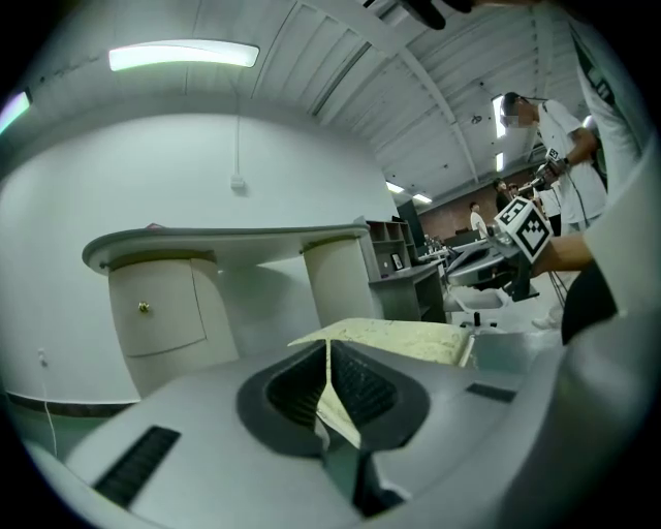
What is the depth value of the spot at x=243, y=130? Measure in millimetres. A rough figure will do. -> 992 mm
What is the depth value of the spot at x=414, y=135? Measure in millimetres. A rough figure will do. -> 2130 mm
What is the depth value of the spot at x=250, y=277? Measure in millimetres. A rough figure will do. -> 887 mm
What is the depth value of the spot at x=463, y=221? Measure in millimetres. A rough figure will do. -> 4156 mm
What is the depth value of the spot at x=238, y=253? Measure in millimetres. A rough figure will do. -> 567 mm
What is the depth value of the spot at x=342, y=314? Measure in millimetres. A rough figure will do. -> 695 mm
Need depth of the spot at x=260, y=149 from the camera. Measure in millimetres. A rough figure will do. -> 1059 mm
